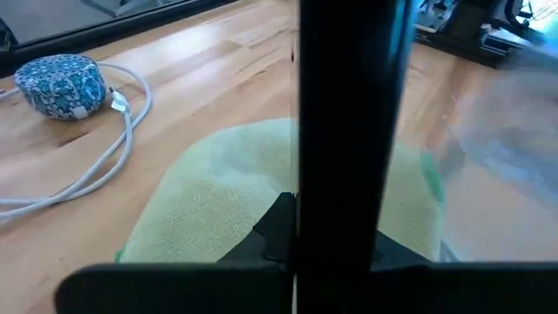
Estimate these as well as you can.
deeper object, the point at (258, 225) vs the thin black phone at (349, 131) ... the point at (258, 225)
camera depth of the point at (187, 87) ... 0.31 m
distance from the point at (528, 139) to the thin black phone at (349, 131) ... 0.36 m
